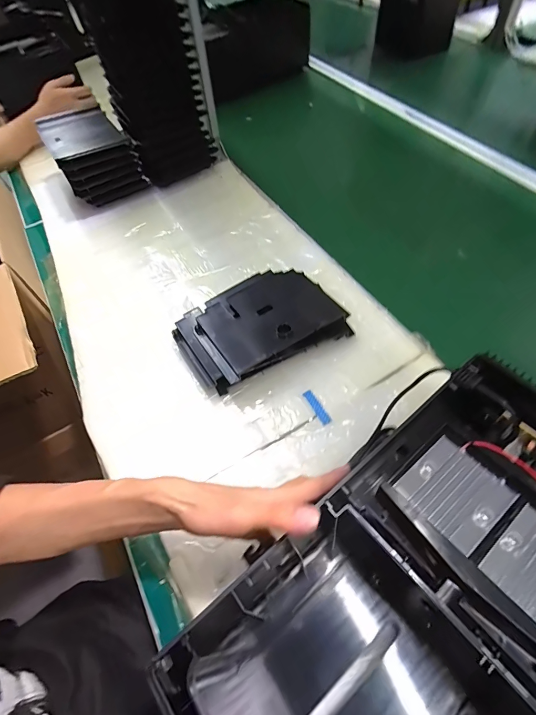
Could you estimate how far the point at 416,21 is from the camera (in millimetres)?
961

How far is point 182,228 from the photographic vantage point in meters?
0.670

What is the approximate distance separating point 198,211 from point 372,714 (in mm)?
722

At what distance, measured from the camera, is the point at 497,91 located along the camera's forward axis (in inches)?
38.70

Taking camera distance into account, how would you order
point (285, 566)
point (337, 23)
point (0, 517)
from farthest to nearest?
1. point (337, 23)
2. point (285, 566)
3. point (0, 517)

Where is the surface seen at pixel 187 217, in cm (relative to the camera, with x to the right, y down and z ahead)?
(-15.0, -26.1, 68.8)

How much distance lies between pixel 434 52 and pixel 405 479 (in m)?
1.269

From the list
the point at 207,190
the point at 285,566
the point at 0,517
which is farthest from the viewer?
the point at 207,190

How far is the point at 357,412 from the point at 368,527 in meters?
0.192

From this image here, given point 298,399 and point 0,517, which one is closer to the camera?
point 0,517

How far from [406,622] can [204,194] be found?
28.48 inches

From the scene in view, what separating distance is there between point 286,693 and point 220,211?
0.677 meters

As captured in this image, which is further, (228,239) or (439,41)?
(439,41)

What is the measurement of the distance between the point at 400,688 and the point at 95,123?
956 millimetres

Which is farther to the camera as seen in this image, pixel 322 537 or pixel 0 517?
pixel 322 537

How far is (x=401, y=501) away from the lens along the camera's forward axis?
0.934ft

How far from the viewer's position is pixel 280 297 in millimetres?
512

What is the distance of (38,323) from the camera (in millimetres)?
601

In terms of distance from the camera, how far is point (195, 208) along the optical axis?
700 mm

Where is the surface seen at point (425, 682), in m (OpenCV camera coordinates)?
(0.130, 0.268, 0.304)

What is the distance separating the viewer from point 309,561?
357mm

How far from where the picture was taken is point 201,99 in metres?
0.677

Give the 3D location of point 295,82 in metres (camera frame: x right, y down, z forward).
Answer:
(0.073, -0.723, 0.969)
